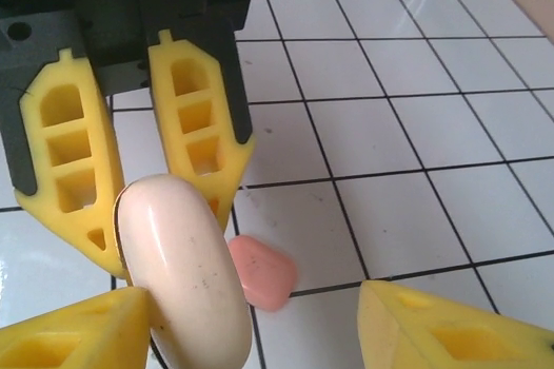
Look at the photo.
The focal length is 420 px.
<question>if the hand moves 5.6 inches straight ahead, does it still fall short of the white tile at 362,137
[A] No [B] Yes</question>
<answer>[B]</answer>
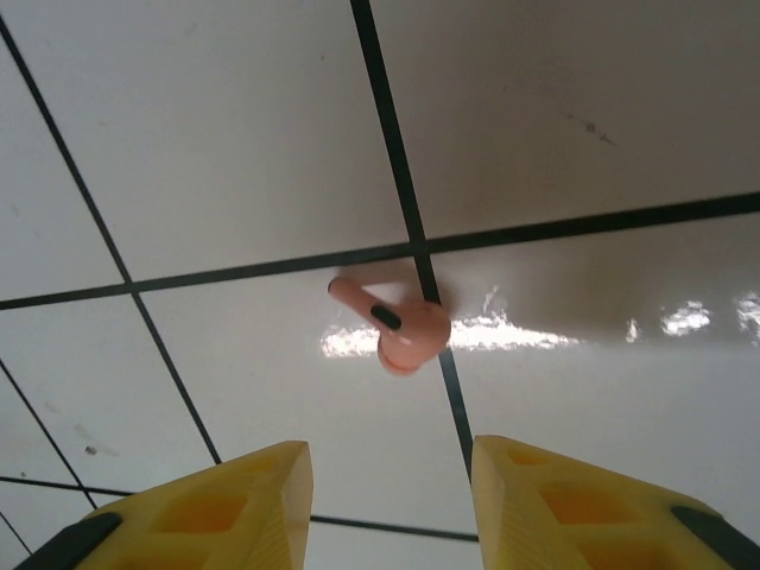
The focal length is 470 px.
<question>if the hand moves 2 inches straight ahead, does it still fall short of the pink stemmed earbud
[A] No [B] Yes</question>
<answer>[A]</answer>
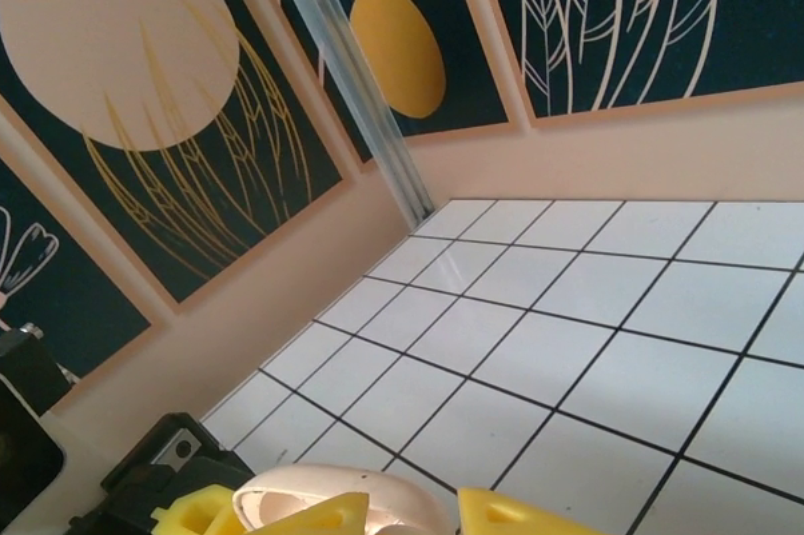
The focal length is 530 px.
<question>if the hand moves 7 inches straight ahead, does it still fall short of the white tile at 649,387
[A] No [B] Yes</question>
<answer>[B]</answer>
